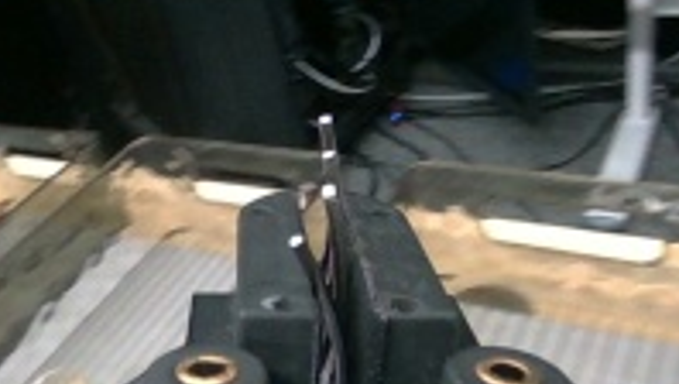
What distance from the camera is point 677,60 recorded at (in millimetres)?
1766

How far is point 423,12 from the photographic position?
1877 mm

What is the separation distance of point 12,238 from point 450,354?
1.349 feet

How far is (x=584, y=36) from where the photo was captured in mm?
1936

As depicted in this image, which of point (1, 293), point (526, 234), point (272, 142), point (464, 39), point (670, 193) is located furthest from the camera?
point (464, 39)

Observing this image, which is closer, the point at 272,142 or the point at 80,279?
the point at 80,279

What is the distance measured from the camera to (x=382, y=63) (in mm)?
1796

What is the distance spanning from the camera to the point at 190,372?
0.227ft

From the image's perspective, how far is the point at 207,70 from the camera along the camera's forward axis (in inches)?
58.27

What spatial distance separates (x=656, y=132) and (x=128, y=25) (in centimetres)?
110.3

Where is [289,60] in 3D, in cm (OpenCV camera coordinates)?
(-10.5, -26.9, 152.0)

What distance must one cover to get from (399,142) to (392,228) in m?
1.740

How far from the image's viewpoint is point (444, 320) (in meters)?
0.078

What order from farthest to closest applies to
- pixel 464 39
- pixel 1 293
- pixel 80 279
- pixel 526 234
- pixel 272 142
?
pixel 464 39 > pixel 272 142 > pixel 80 279 > pixel 1 293 > pixel 526 234

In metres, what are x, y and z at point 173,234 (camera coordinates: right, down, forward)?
(-0.116, 0.030, 0.506)

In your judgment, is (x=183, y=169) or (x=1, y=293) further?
(x=183, y=169)

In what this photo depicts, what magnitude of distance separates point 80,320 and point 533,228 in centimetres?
27.2

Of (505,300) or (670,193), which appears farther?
(505,300)

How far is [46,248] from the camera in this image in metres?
0.454

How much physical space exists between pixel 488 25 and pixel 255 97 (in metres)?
0.516

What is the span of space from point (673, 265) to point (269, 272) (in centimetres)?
31.9

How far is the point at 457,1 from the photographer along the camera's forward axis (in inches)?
66.59

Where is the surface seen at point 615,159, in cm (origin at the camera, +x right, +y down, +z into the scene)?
(54.1, -6.5, 156.7)
